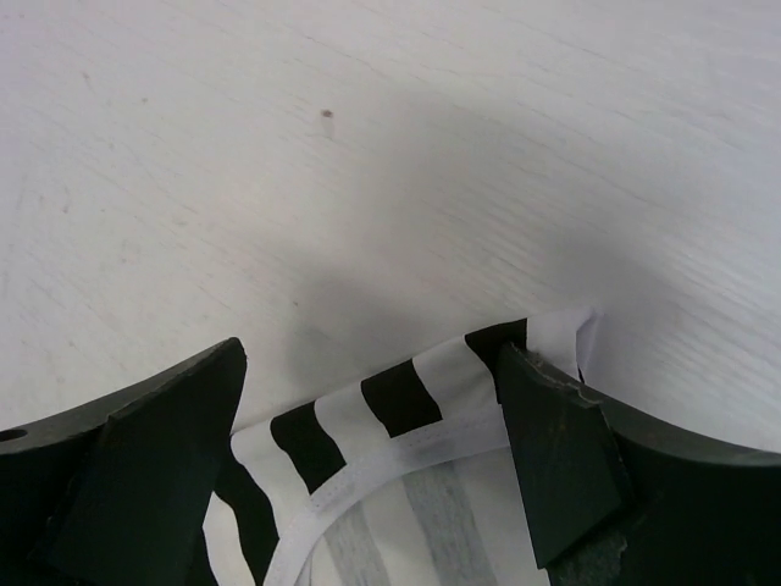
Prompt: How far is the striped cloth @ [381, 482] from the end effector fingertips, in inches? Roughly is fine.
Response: My estimate: 2 in.

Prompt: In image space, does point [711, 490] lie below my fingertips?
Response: Yes.

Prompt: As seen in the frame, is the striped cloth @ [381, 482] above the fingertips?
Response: No.

